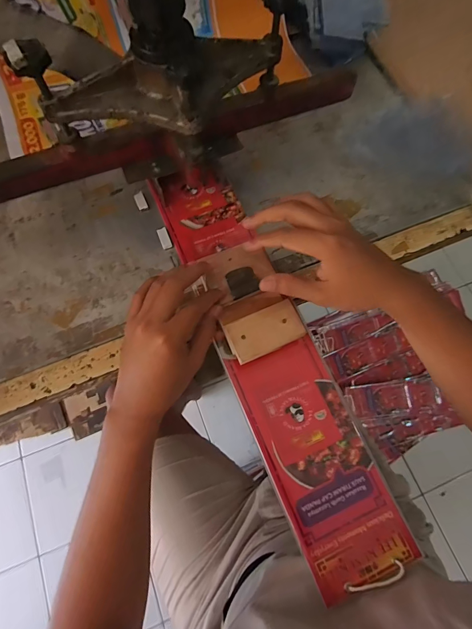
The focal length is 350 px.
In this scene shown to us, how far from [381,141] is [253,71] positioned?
0.248 metres

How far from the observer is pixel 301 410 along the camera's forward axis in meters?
0.386

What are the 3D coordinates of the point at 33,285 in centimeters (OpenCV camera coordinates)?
(-24.7, -3.6, 42.7)

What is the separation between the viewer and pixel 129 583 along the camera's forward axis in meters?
0.351

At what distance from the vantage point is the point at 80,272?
436mm

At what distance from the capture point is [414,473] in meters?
1.224

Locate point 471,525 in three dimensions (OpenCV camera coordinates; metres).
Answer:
(0.773, 0.691, 1.145)

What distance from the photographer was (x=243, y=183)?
1.603ft

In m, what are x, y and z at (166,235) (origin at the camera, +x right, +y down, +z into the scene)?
(-0.089, -0.102, 0.449)

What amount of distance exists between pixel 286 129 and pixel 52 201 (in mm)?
355

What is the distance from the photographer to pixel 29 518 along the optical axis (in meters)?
1.150

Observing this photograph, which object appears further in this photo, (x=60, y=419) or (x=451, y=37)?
(x=60, y=419)

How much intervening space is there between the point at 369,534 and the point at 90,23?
2.494ft

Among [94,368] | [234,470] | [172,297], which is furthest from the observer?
[234,470]

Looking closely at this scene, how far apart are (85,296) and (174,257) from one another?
118mm

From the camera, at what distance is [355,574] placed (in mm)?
336

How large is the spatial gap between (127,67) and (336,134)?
1.039 ft

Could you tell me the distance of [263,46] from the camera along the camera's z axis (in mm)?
374

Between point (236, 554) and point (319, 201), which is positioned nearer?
point (319, 201)

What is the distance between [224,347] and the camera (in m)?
0.402

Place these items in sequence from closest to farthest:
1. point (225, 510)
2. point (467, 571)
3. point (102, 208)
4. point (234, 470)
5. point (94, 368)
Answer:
point (94, 368), point (102, 208), point (225, 510), point (234, 470), point (467, 571)

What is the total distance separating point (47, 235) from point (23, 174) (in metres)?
0.079

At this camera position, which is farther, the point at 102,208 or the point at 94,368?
the point at 102,208
